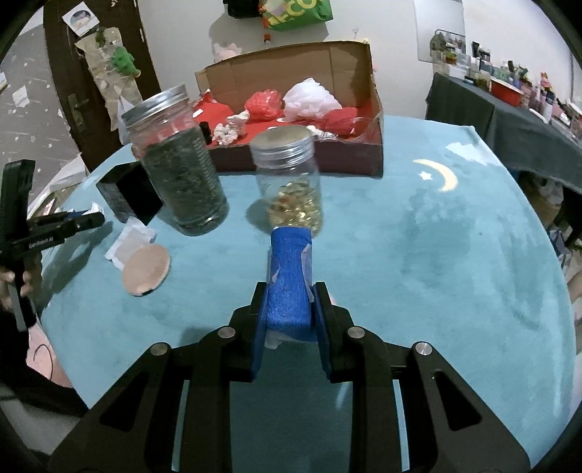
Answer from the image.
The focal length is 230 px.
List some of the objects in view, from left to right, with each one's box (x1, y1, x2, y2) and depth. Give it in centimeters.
black box: [96, 162, 163, 225], 18.9 cm
crumpled white paper: [105, 217, 156, 270], 19.9 cm
white plastic bag: [117, 96, 134, 146], 91.9 cm
glass jar: [122, 85, 228, 235], 13.1 cm
beige round disc: [122, 244, 170, 296], 16.0 cm
cardboard box: [196, 41, 383, 176], 32.5 cm
crumpled white paper: [213, 123, 238, 146], 31.1 cm
crumpled white paper: [226, 110, 250, 137], 29.0 cm
red plastic bag: [245, 90, 282, 121], 34.6 cm
glass jar: [250, 126, 322, 234], 13.3 cm
white plastic bag: [283, 78, 342, 120], 30.6 cm
red plastic bag: [314, 107, 361, 137], 26.2 cm

